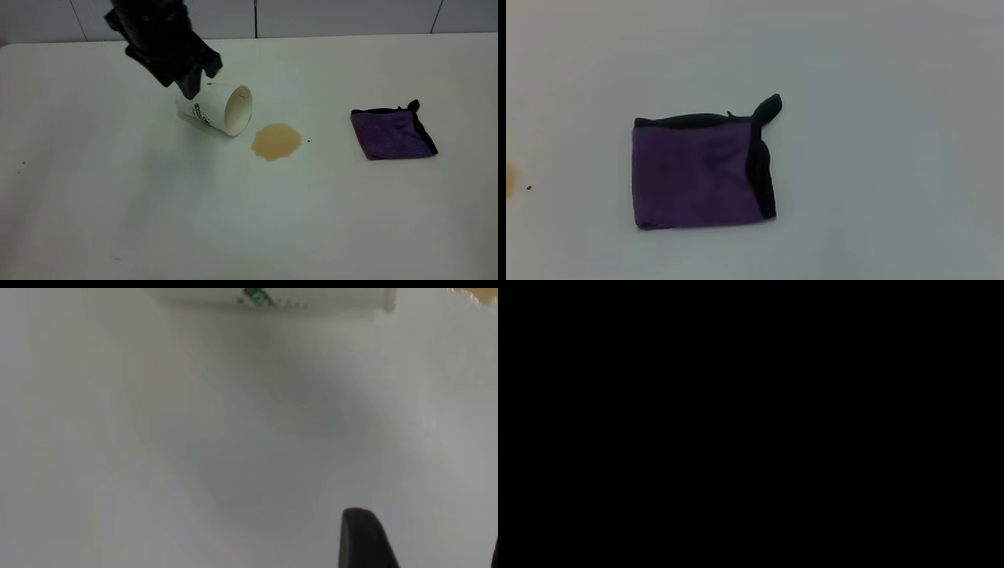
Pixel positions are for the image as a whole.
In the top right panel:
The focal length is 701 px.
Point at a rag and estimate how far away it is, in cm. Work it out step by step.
Pixel: (701, 174)
Edge pixels: (631, 167), (769, 159)
Span in pixels = √((769 - 631)² + (167 - 159)²) = 138 px
Actual span ≈ 11.4 cm
Depth = focal length × actual span / span in pixels = 701 × 11.4 / 138 = 57.9 cm
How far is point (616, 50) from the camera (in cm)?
66.7
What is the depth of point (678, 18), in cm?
68.8
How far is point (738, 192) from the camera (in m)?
0.566
